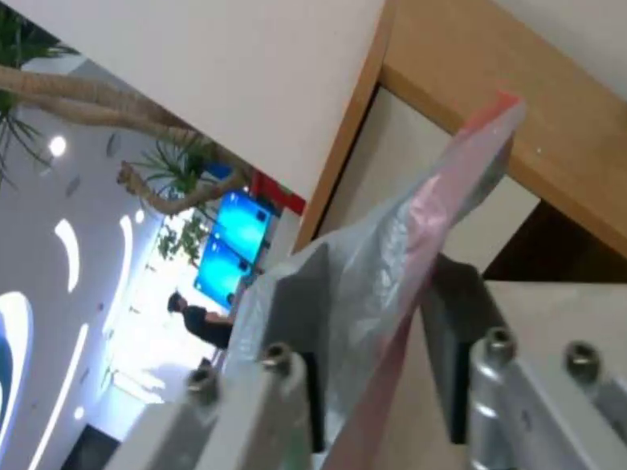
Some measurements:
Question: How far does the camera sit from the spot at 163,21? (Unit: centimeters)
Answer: 71.9

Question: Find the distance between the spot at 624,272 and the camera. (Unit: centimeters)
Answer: 45.3

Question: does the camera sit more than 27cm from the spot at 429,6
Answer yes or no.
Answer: yes

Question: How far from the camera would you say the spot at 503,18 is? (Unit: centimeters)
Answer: 49.9

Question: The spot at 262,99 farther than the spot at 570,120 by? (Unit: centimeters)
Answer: 35.2

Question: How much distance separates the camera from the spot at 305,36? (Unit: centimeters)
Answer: 66.2

